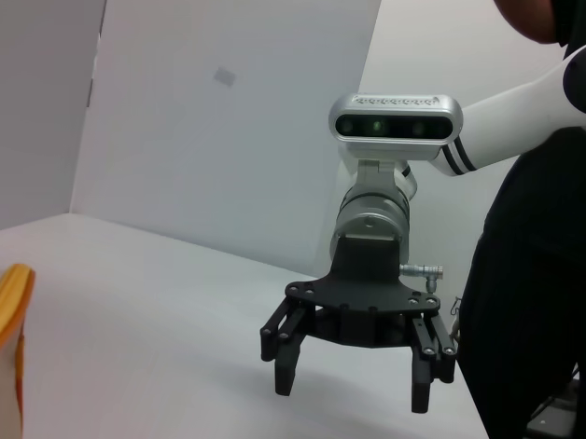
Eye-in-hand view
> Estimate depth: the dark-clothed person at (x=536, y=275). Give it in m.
Somewhere near 0.827m.
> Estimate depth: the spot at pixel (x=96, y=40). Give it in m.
Somewhere near 0.887m.
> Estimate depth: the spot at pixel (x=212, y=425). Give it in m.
Somewhere near 0.434m.
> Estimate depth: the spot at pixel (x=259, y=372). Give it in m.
Somewhere near 0.535m.
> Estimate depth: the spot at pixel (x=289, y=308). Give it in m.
Somewhere near 0.386m.
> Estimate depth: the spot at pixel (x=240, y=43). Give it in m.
Somewhere near 0.873m.
